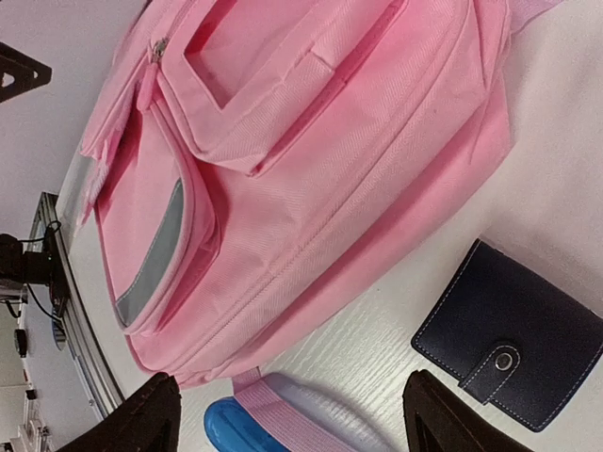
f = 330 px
Panning which way, right or left, would carry the pocket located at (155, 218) out of view before it ever reaches the centre?
right

Which is safer from a crop that removes the top part of the photo, the grey reflective strip or the pocket?
the grey reflective strip

